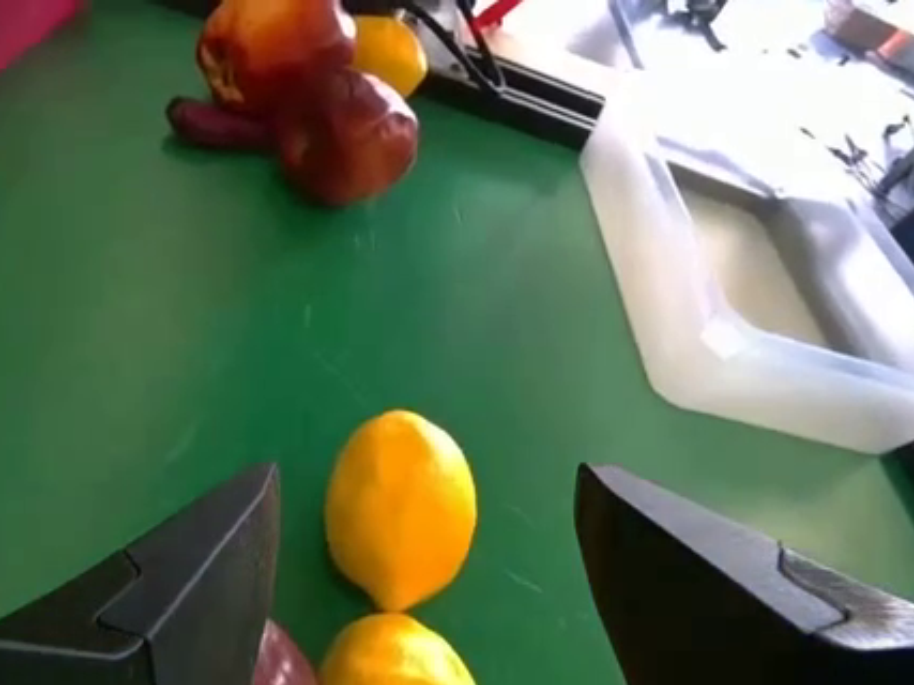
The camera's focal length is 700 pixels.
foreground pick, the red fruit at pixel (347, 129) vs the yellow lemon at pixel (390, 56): the red fruit
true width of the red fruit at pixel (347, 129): 70 mm
